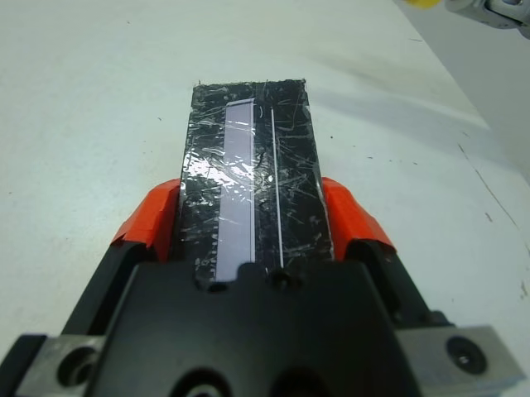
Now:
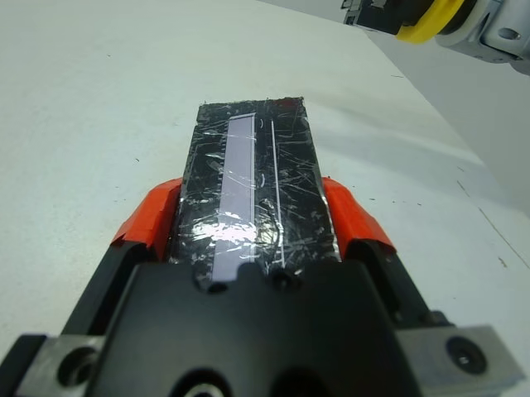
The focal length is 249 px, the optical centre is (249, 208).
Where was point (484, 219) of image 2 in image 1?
[479, 179]
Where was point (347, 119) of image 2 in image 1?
[354, 82]
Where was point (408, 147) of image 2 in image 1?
[414, 110]
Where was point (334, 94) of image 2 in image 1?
[345, 57]
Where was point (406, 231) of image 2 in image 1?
[397, 186]
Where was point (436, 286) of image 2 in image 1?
[418, 233]
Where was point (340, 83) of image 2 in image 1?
[352, 46]
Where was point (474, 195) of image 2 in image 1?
[473, 157]
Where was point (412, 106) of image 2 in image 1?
[425, 70]
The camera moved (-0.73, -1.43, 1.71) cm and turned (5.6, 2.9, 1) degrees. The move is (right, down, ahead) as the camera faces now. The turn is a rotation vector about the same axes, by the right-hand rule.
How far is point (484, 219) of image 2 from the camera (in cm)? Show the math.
In image 1: (479, 179)
Lens distortion: small
Without the rotation = (479, 179) rotated by (-5.6, -2.9, -1) degrees = (455, 200)
Parallax in x = 455 - 484 = -29 px
Pixels from centre = 455 - 249 = 206 px
Depth = (focal length * move right - pixels from centre * move ahead) / parallax = (249 * (-0.73) - 206 * 1.71) / (-29) = (-181.77 - 352.26) / (-29) = -534.03 / (-29) = 18.4 cm
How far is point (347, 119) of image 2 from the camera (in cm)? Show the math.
In image 1: (354, 82)
Lens distortion: small
Without the rotation = (354, 82) rotated by (-5.6, -2.9, -1) degrees = (334, 112)
Parallax in x = 334 - 347 = -13 px
Pixels from centre = 334 - 249 = 85 px
Depth = (focal length * move right - pixels from centre * move ahead) / parallax = (249 * (-0.73) - 85 * 1.71) / (-13) = (-181.77 - 145.35) / (-13) = -327.12 / (-13) = 25.2 cm
